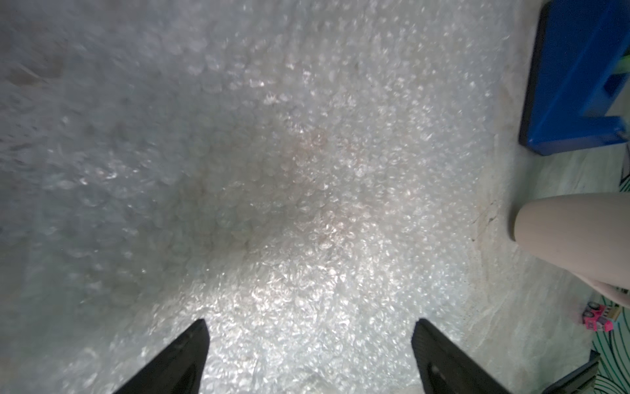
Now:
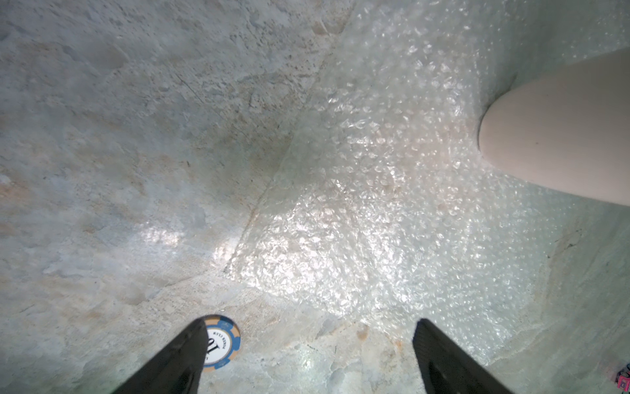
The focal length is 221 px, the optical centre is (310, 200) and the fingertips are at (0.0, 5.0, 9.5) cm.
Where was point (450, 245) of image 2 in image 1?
[350, 277]
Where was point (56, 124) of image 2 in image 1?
out of view
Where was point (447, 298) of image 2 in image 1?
[371, 335]
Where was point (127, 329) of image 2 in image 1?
out of view
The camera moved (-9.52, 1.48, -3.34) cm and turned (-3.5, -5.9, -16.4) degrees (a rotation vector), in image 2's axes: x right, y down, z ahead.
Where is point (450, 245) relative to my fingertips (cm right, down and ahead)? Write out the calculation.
Match in image 1: (350, 277)
Lens distortion: small
Without the rotation = (350, 277) rotated by (3.5, 5.9, 16.4) degrees = (351, 275)
Shift in x = 351 − 450 = -99 px
Pixels from centre = 351 − 310 = 41 px
Depth = (focal length × move right − pixels from centre × move ahead) / shift = (221 × (-9.52) − 41 × (-3.34)) / (-99) = (-2103.92 − (-136.94)) / (-99) = -1966.98 / (-99) = 19.9 cm
Right of the camera ≈ 12.7 cm
Down from the camera ≈ 3.7 cm
From the fingertips = (right, down, depth) − fingertips = (12.7, 3.7, 19.9) − (0.0, 5.0, 9.5) = (12.7, -1.3, 10.4) cm
Between the fingers? no
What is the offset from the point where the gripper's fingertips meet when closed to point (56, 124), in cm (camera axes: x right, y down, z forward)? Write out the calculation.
Match in image 1: out of view, so can't triangulate
Depth by eye ≈ 10.9 cm
Right of the camera ≈ -12.6 cm
Down from the camera ≈ -3.5 cm
From the fingertips = (right, down, depth) − fingertips = (-12.6, -3.5, 10.9) − (0.0, 5.0, 9.5) = (-12.6, -8.5, 1.4) cm
Between the fingers? no
